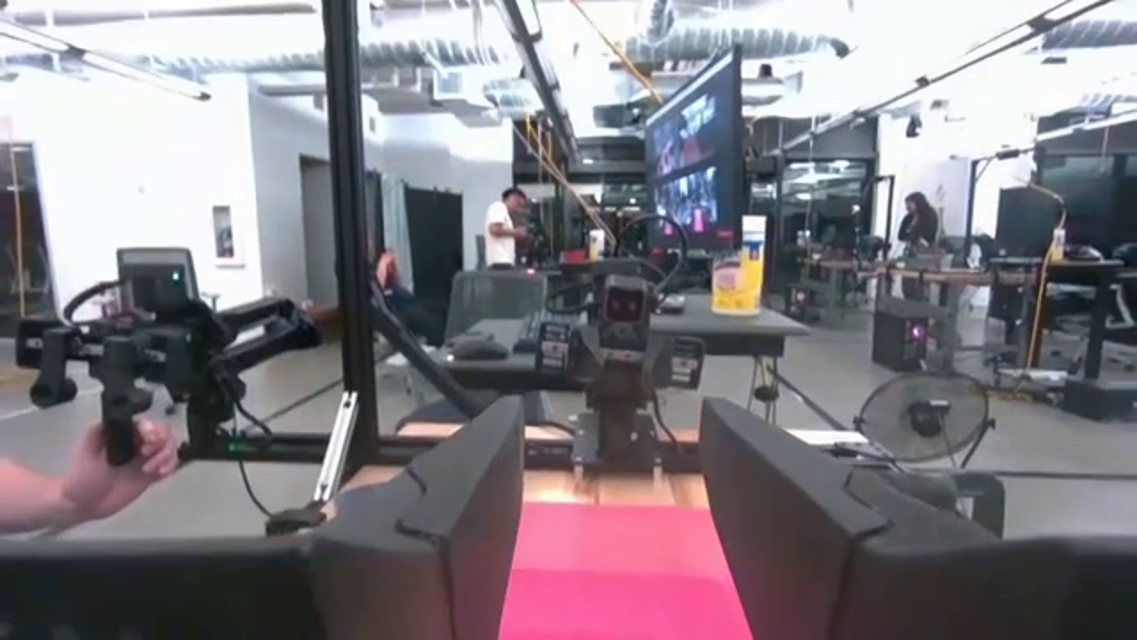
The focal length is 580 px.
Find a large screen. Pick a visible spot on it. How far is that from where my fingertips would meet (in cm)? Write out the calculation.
Where the fingertips would meet: pixel (621, 421), depth ≈ 10.9 cm
Large screen: pixel (691, 128), depth ≈ 126.2 cm
Ahead = object depth - fingertip depth = 126.2 - 10.9 = 115.3 cm
Right of the fingertips ≈ 26.8 cm
Down from the fingertips ≈ -44.5 cm
Straight-line distance = √(ahead² + right² + down²) = √(115.3² + 26.8² + (-44.5)²) = 126.5 cm
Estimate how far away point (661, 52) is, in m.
4.53
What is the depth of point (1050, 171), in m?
3.89
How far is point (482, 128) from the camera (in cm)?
507.0
